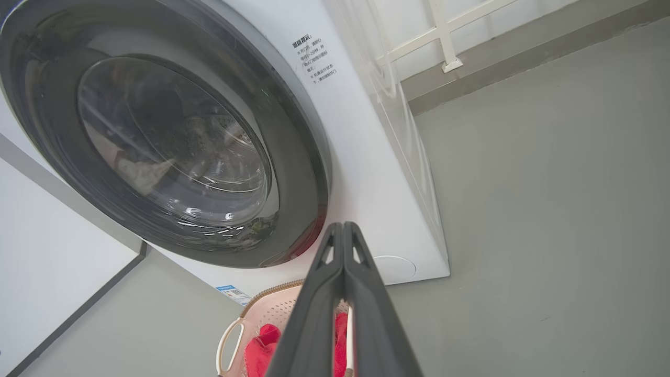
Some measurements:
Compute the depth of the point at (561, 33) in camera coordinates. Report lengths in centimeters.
About 77.6 centimeters from the camera.
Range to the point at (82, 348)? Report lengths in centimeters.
Depth: 103.1 centimeters.
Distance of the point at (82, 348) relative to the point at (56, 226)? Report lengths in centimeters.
Just about 53.9 centimeters.
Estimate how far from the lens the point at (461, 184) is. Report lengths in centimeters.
Roughly 63.9 centimeters.
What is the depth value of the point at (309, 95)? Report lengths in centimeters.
It's 28.1 centimeters away.
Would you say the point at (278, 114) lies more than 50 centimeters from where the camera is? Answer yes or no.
no
